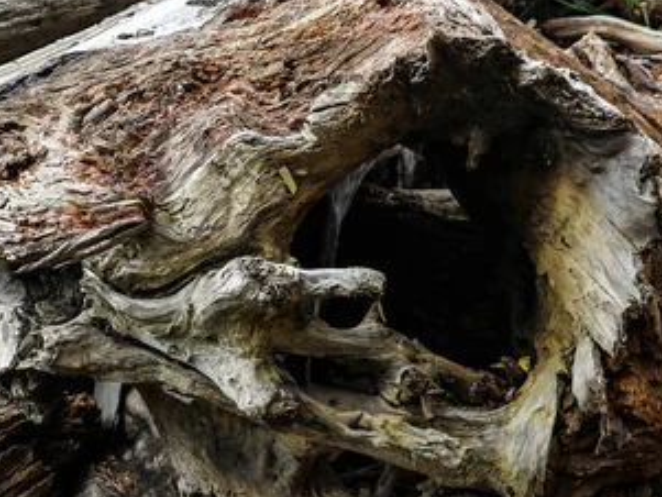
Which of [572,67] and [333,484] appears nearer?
[333,484]

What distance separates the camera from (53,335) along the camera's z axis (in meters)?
2.74

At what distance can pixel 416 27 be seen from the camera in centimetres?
264

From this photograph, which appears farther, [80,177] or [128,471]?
[128,471]

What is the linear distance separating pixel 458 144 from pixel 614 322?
0.51 metres

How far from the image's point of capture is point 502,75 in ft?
8.39

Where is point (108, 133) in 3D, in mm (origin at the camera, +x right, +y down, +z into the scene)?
(-483, -251, 2856)

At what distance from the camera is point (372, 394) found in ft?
9.17

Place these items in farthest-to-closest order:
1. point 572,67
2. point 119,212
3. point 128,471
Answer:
point 572,67
point 128,471
point 119,212

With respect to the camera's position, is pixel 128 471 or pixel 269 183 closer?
pixel 269 183

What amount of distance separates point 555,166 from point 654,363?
461mm

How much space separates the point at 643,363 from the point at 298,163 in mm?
806

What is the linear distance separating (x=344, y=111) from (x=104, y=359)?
73 centimetres

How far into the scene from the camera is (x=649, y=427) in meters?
2.61

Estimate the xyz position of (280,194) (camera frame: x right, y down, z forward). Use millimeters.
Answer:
(-102, -109, 2641)

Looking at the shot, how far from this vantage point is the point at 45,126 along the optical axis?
9.51 ft

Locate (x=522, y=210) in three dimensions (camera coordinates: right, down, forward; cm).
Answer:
(42, -9, 285)

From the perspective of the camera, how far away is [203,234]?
263cm

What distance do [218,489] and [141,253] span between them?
0.66 meters

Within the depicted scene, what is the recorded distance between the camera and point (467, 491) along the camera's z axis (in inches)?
109

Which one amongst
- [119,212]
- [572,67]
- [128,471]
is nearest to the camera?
[119,212]

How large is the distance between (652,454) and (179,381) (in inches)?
39.3

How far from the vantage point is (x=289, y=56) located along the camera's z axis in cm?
285
